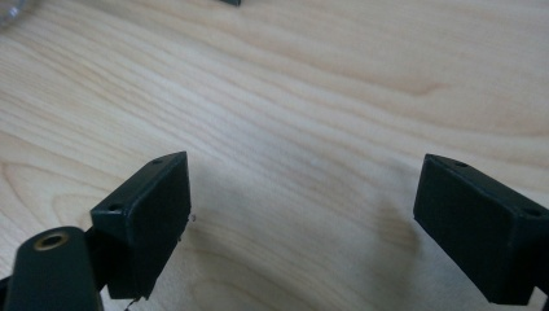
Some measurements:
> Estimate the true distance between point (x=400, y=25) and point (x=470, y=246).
about 13.1cm
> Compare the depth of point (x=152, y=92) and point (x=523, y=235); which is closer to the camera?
point (x=523, y=235)
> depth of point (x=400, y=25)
about 15.8cm
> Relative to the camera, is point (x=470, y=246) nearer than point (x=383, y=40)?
yep
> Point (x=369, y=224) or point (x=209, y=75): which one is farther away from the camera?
point (x=209, y=75)
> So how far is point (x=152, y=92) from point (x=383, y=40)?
about 12.4cm
